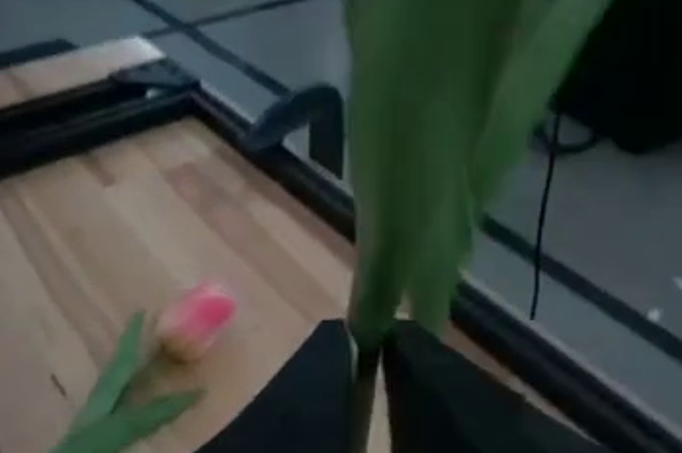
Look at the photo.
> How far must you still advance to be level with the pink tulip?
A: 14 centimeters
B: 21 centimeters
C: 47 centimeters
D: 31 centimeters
B: 21 centimeters
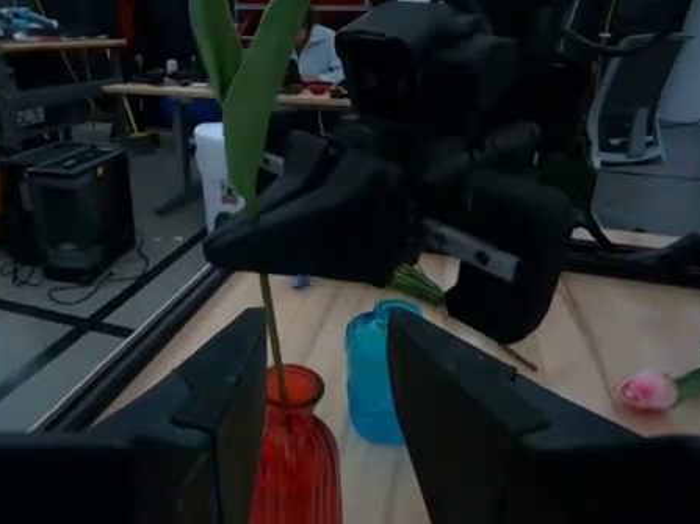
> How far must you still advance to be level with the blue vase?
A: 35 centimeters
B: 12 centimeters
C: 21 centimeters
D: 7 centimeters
C: 21 centimeters
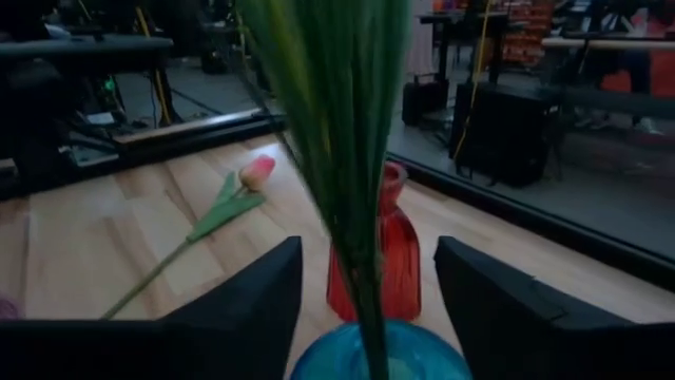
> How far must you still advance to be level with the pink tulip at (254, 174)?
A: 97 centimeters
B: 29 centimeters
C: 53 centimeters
B: 29 centimeters
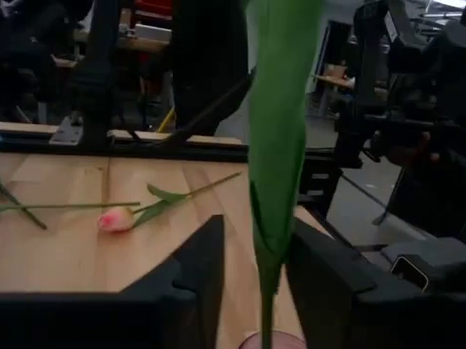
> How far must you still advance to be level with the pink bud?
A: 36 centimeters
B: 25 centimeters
B: 25 centimeters
